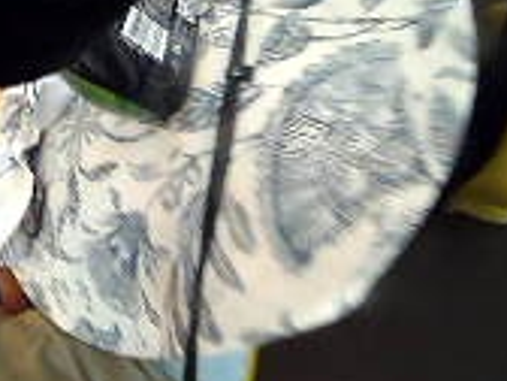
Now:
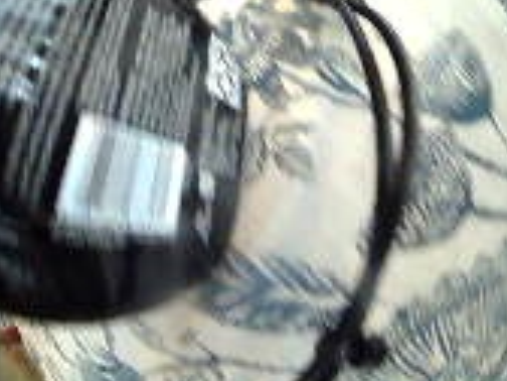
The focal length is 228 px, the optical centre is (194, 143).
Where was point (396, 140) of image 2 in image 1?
[268, 22]
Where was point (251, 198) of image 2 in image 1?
[201, 63]
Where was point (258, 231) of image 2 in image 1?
[206, 76]
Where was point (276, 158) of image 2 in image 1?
[213, 44]
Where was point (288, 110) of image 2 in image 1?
[219, 22]
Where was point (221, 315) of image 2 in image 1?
[193, 127]
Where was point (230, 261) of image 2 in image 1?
[193, 94]
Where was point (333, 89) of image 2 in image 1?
[239, 10]
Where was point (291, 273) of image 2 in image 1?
[225, 93]
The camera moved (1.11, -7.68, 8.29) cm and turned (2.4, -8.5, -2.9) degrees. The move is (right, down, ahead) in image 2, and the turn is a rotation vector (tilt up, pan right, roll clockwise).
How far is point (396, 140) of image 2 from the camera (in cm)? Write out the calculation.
In image 1: (268, 22)
Lens distortion: too large to triangulate
Depth by eye ≈ 6.6 cm
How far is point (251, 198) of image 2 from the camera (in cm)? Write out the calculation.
In image 1: (201, 63)
Lens distortion: small
Without the rotation = (201, 63) rotated by (-2.4, 8.5, 2.9) degrees = (239, 74)
Parallax in y = 74 − 198 = -124 px
Pixels from centre = 74 − 143 = -69 px
Depth = (focal length × move down − pixels from centre × move ahead) ÷ parallax = (228 × (-7.68) − (-69) × 8.29) ÷ (-124) = (-1751.04 − (-572.01)) ÷ (-124) = -1179.03 ÷ (-124) = 9.5 cm
